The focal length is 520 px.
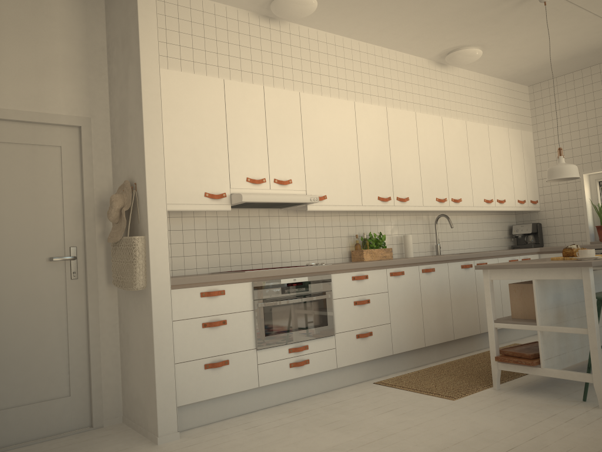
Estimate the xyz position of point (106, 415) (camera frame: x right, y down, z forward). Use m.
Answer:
(-1.26, 1.26, 3.39)

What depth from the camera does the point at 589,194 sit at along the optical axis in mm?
5920

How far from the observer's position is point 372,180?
4.59 meters

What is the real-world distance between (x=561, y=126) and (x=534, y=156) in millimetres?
456

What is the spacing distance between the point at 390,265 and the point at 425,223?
133 centimetres

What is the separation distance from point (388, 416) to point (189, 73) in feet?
8.55

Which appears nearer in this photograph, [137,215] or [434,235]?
[137,215]

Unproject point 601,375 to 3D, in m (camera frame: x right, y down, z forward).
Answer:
(1.76, 0.90, 3.06)

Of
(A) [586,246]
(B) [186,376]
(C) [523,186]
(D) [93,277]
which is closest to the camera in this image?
(B) [186,376]

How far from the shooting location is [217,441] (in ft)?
9.70

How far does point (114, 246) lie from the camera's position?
3.30 meters

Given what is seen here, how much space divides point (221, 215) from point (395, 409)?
74.1 inches

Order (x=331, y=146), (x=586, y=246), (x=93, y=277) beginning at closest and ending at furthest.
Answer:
(x=93, y=277) → (x=331, y=146) → (x=586, y=246)

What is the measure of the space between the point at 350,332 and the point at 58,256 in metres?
2.13

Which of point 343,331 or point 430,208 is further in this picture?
point 430,208

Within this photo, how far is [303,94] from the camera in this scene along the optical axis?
166 inches

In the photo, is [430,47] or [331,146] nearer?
[331,146]

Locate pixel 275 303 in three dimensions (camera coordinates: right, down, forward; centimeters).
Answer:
(-17, 56, 355)

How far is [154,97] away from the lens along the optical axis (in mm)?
3146

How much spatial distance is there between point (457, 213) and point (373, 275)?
2088 millimetres

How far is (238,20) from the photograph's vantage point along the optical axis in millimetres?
3908

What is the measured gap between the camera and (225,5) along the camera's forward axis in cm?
385

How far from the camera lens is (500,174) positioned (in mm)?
5814
